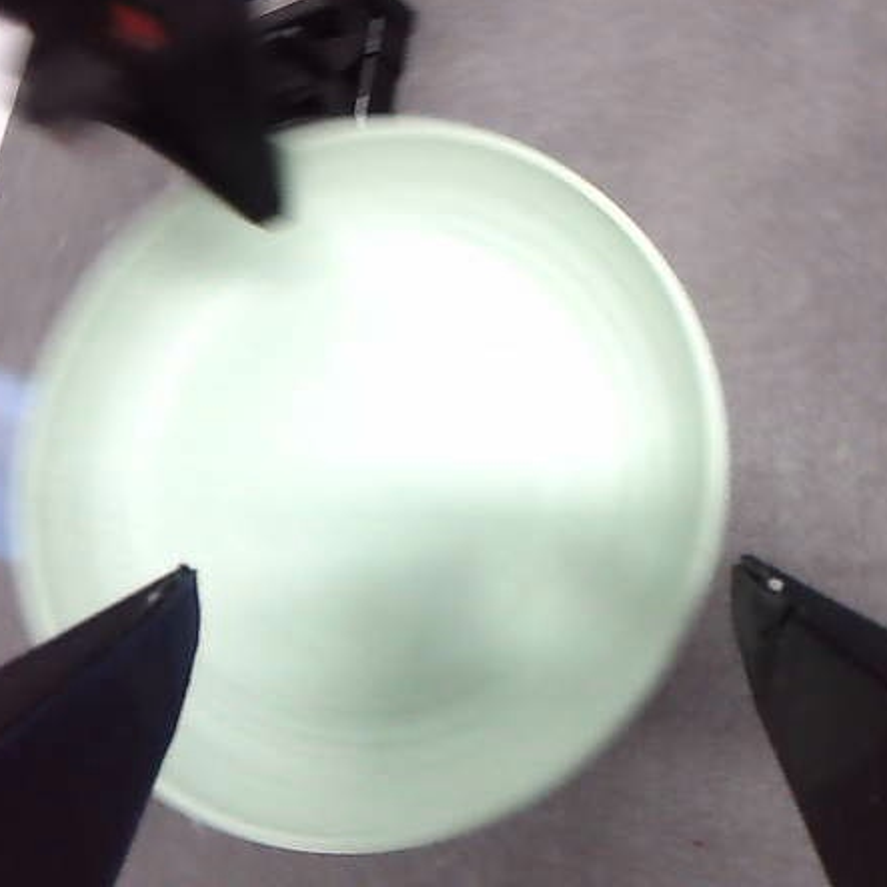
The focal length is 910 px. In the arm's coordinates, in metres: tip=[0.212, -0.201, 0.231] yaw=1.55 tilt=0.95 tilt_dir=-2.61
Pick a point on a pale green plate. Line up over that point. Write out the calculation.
Pale green plate: at (415, 411)
Spot straight below the gripper: (870, 706)
Gap right in the picture ≈ -0.081 m
Gap up in the picture ≈ 0.077 m
Picture right, in the arm's axes = (cos(yaw), sin(yaw)) = (cos(1.55), sin(1.55)) = (0.021, 1.000)
Picture up, in the arm's axes = (-sin(yaw), cos(yaw)) = (-1.000, 0.021)
Move = gap right × picture right + gap up × picture up = -0.081 × (0.021, 1.000) + 0.077 × (-1.000, 0.021) = (-0.079, -0.079) m
New position = tip + move = (0.212, -0.201) + (-0.079, -0.079) = (0.133, -0.280) m
Length of the move = √((-0.079)² + (-0.079)²) = 0.112 m
Lined up to begin with (within 0.02 m)? 0.112 ≥ 0.02, so no
